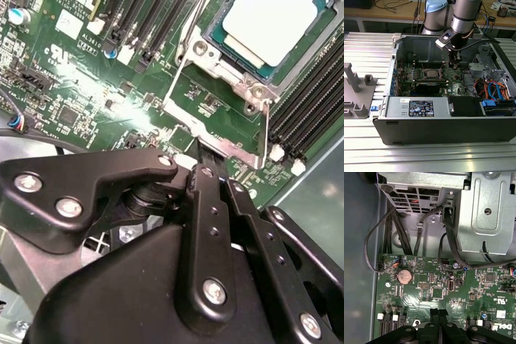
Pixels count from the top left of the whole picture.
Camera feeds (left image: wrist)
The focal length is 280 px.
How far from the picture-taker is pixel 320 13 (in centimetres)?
15.8

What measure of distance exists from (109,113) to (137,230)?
4.47 inches

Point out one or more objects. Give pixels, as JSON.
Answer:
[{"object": "thin silver hinged cpu cover", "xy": [212, 139]}]

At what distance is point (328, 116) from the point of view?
18.9 centimetres

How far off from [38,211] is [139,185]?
4.7 cm

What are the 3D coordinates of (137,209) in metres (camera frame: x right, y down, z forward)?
(-0.013, 0.014, 0.109)

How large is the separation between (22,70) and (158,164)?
132mm

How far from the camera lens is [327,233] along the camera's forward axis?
16.5 centimetres

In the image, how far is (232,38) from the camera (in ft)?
0.535

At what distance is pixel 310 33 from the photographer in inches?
6.49

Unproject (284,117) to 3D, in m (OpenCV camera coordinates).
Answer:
(0.076, -0.037, 0.189)

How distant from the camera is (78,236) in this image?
0.224 ft

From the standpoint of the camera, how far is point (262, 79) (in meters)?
0.176

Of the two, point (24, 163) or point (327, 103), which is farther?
point (327, 103)

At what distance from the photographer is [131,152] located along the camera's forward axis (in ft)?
0.353

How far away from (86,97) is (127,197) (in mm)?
108

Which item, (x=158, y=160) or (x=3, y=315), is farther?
(x=3, y=315)

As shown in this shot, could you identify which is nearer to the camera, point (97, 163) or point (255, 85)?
point (97, 163)
